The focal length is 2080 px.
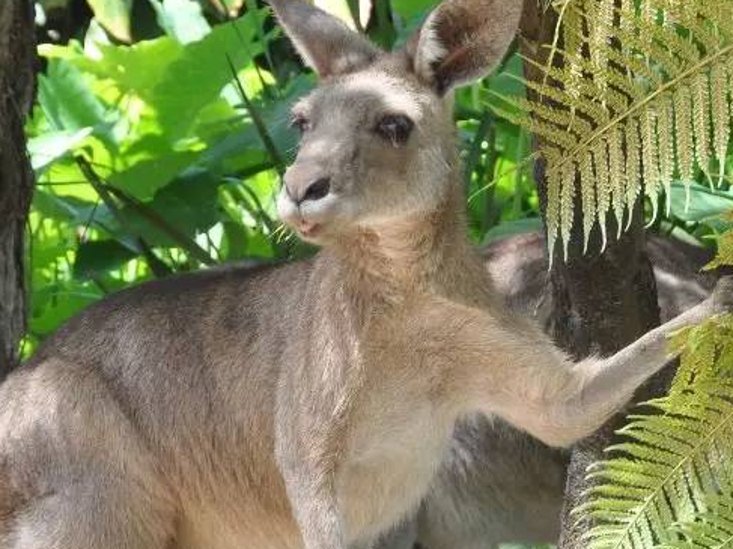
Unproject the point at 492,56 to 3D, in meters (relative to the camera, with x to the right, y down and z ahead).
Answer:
(0.23, -0.40, 3.78)

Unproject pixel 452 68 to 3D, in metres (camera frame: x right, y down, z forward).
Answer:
(0.16, -0.39, 3.91)

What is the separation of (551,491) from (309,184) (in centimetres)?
181

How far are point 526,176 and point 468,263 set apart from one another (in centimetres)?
216

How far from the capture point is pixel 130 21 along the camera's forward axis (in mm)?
8688

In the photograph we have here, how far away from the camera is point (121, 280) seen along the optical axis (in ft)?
20.8

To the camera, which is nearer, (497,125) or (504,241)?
(504,241)

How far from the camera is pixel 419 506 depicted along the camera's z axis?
4.73 meters

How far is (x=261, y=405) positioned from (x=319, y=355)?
0.25 meters

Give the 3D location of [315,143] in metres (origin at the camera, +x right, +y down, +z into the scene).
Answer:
(-0.09, -0.24, 3.86)

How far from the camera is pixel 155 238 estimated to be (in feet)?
20.0

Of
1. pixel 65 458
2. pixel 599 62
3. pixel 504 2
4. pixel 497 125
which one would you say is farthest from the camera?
pixel 497 125

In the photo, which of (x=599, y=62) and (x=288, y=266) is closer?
(x=599, y=62)

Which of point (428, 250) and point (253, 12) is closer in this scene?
point (428, 250)

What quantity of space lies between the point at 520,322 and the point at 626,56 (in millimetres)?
1440

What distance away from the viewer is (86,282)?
6.38 metres

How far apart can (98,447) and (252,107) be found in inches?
68.7

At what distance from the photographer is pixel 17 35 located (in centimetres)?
494

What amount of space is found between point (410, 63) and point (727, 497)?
5.51 feet

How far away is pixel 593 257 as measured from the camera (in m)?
3.86

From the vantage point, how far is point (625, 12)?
2.52 meters

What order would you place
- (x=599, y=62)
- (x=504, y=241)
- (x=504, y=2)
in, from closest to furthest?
(x=599, y=62)
(x=504, y=2)
(x=504, y=241)

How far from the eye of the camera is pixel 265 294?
4.42m
